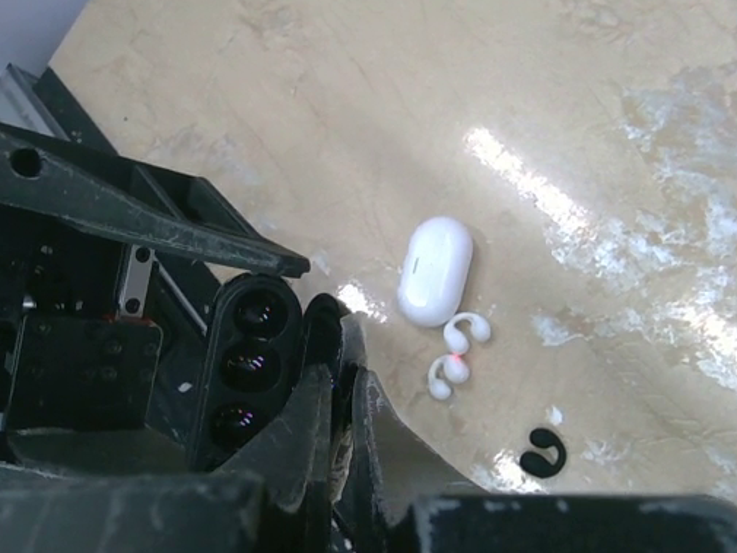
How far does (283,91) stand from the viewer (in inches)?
17.44

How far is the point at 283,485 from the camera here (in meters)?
0.072

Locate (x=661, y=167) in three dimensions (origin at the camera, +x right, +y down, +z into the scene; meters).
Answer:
(0.159, -0.059, 0.319)

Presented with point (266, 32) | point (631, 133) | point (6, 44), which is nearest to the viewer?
point (631, 133)

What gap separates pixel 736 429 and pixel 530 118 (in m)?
0.204

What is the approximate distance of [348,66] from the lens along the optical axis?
1.383 feet

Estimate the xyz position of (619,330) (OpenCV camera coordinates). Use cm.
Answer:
(13.5, 2.9, 31.2)

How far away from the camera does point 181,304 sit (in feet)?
1.472

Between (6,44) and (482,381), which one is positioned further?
(6,44)

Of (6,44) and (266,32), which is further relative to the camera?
(6,44)

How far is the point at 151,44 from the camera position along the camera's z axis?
52.0 centimetres

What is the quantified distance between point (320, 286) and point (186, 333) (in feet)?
0.398

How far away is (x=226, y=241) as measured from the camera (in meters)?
0.156

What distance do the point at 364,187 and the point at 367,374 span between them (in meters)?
0.276

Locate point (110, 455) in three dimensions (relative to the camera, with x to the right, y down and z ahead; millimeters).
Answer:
(-85, 59, 181)

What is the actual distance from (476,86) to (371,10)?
4.20 inches

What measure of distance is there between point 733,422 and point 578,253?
4.51 inches

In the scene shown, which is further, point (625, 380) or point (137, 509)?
point (625, 380)

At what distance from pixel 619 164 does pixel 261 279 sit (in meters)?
0.253

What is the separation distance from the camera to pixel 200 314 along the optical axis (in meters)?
0.440

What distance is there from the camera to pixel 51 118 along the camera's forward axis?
0.572 meters

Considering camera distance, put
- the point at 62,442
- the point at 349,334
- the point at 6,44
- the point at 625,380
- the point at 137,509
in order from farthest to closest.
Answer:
the point at 6,44 → the point at 625,380 → the point at 62,442 → the point at 349,334 → the point at 137,509

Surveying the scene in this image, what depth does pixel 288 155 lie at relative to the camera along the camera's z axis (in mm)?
430
